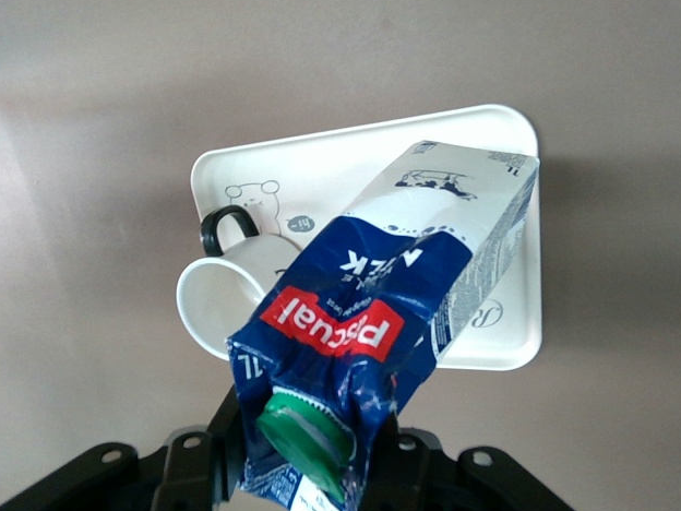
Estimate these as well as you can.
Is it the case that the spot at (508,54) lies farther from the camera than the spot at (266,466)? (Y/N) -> Y
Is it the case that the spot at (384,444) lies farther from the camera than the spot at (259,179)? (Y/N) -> N
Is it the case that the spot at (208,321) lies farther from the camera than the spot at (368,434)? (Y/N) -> Y
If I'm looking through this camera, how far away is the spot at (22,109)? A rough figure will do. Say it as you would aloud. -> forty-eight centimetres
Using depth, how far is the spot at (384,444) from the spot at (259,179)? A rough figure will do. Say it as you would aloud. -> thirty-two centimetres
